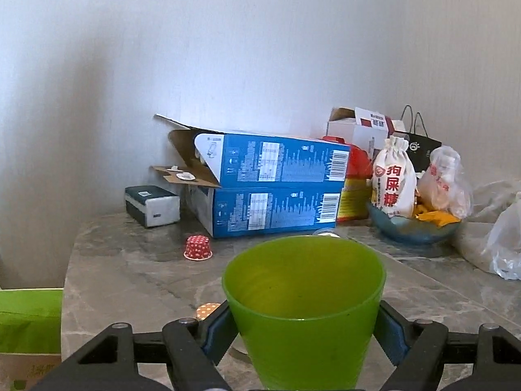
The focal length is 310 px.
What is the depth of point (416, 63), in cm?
106.6
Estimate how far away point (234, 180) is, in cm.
56.7
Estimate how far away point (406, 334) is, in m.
0.103
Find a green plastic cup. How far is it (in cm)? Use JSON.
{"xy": [303, 297], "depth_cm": 16.8}
